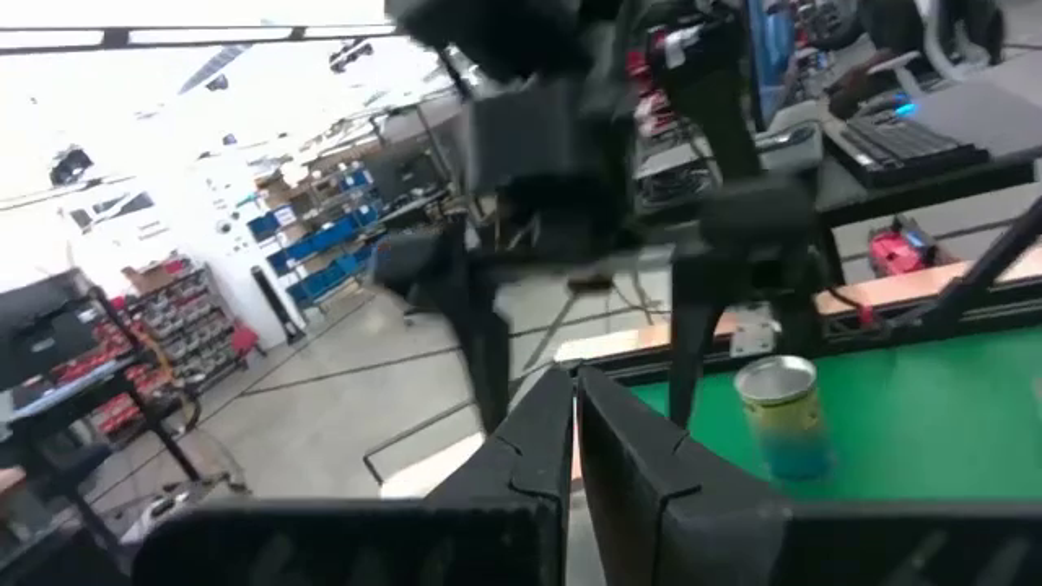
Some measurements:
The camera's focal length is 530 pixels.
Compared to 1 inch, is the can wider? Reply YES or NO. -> YES.
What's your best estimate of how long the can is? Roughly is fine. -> 4 inches.
